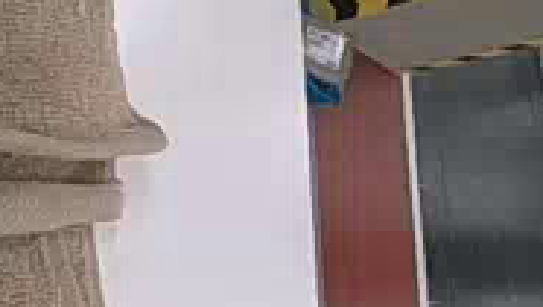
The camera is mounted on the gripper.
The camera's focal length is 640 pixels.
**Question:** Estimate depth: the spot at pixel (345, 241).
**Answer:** 2.25 m

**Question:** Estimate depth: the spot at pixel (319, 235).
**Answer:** 2.09 m

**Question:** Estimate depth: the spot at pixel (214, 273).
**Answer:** 0.30 m

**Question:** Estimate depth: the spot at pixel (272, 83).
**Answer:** 0.37 m

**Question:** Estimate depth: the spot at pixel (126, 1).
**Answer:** 0.28 m

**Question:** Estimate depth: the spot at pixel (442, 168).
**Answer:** 3.27 m

